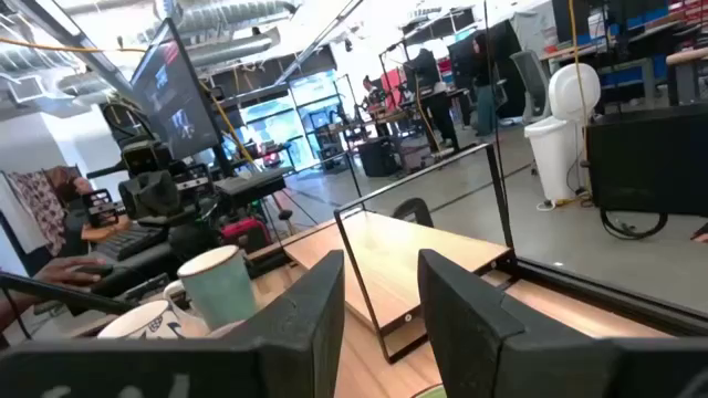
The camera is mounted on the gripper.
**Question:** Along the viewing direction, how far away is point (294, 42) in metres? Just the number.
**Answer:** 4.97

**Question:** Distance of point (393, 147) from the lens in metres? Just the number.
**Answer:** 4.79

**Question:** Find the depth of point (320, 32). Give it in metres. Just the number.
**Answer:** 4.96

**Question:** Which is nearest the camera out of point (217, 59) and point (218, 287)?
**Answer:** point (218, 287)

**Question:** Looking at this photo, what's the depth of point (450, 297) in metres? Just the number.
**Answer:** 0.08

